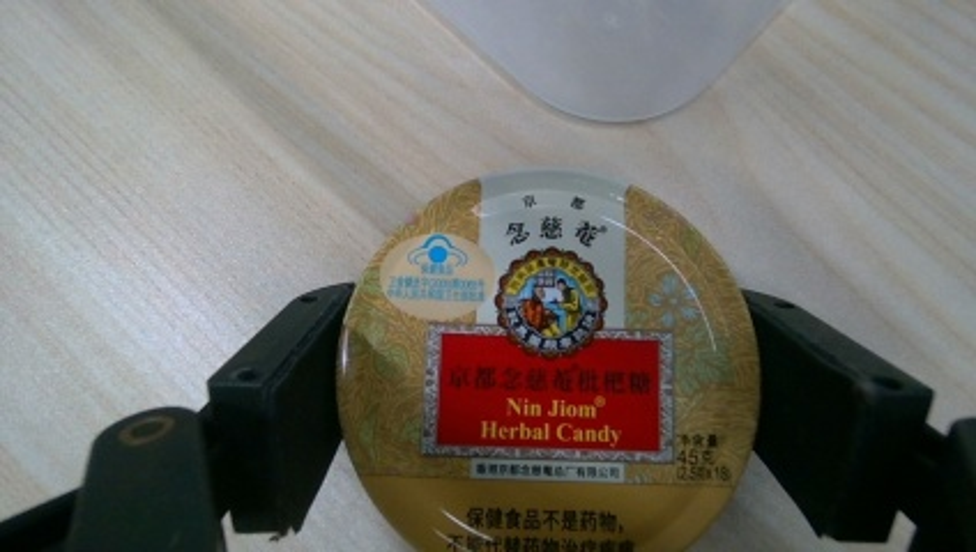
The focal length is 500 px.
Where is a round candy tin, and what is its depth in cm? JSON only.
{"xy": [551, 371], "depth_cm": 7.1}
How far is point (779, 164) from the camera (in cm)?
11.2
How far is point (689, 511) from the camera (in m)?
0.069
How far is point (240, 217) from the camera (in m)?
0.109
